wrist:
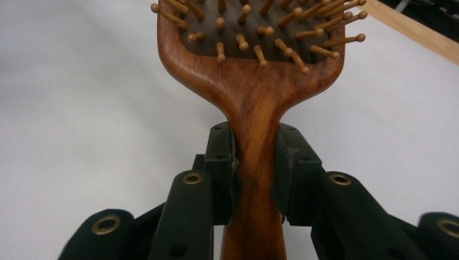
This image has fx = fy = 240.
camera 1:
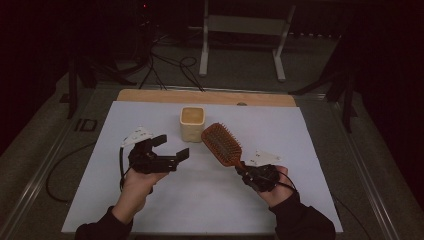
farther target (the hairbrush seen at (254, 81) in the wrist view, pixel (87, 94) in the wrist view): Pixel (87, 94) in the wrist view.
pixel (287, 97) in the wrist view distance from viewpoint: 8.0 centimetres.
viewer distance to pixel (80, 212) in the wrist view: 16.4 centimetres.
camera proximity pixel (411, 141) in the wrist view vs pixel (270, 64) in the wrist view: Pixel (270, 64) in the wrist view.
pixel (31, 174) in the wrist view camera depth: 17.3 centimetres.
